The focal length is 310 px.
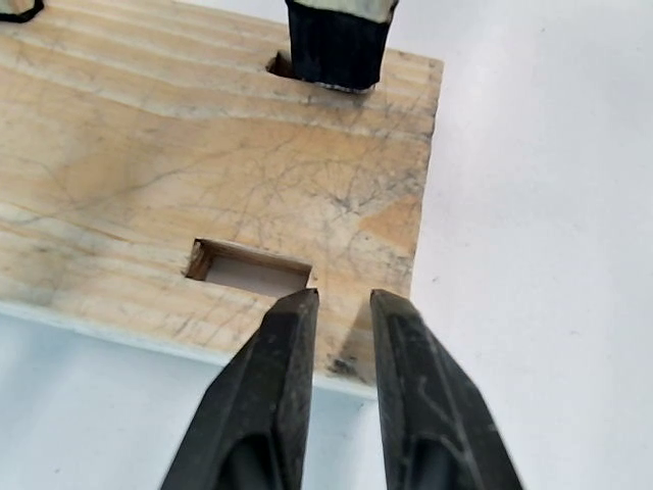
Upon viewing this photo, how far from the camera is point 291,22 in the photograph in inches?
5.15

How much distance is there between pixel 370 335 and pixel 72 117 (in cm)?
14.0

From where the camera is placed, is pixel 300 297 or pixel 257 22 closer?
pixel 300 297

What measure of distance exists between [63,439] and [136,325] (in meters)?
0.057

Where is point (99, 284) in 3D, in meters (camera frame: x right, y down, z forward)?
(-0.075, 0.005, 0.098)

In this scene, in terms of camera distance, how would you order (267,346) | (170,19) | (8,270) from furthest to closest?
(170,19)
(8,270)
(267,346)

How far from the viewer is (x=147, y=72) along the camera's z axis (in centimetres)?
12.8

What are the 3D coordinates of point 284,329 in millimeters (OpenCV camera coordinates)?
(-12, 14, 70)

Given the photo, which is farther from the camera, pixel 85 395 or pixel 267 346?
pixel 85 395

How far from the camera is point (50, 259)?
9.9 centimetres

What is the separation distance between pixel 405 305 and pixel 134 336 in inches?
3.25

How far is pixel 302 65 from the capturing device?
0.138m

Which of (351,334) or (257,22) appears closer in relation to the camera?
(351,334)

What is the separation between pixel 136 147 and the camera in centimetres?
11.6

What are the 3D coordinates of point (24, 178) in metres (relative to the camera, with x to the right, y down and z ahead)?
(-0.109, -0.032, 0.107)

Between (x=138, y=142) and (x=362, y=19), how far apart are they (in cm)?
9.9

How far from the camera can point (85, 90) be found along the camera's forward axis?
0.124 metres

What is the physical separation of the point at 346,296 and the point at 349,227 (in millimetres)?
26

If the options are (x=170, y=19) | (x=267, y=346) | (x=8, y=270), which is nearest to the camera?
(x=267, y=346)

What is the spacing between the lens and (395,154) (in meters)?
0.124

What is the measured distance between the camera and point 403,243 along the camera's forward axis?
117mm

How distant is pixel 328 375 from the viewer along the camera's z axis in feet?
0.318

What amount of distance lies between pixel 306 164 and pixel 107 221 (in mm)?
71
